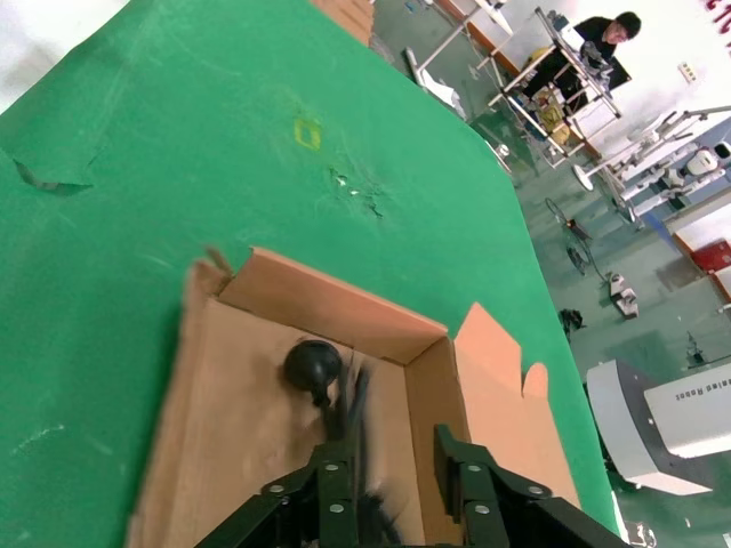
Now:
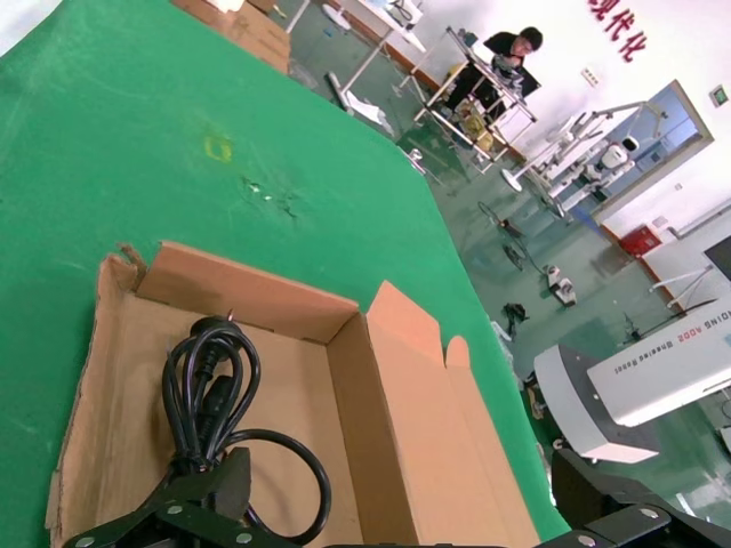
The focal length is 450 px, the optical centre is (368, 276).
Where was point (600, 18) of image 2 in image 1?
[710, 7]
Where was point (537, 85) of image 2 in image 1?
[627, 77]
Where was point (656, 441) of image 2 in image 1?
[710, 477]
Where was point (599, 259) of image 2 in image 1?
[666, 270]
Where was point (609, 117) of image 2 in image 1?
[703, 118]
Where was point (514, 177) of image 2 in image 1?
[586, 175]
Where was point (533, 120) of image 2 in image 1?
[618, 116]
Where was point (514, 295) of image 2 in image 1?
[572, 299]
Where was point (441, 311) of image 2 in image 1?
[520, 331]
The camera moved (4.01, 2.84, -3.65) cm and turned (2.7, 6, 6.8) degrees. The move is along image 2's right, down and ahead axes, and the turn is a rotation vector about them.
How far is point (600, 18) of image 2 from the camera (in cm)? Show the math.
Same point in image 1: (710, 7)
Lens distortion: small
With the camera's turn undone = (710, 7) rotated by (-2.7, -6, -6.8) degrees = (604, 19)
Disparity in x = 604 - 600 = 4 px, too small to triangulate
Depth by eye ≈ 461.2 cm
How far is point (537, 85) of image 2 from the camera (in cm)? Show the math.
Same point in image 1: (627, 77)
Lens distortion: small
With the camera's turn undone = (627, 77) rotated by (-2.7, -6, -6.8) degrees = (541, 86)
Disparity in x = 541 - 537 = 4 px, too small to triangulate
Depth by eye ≈ 414.9 cm
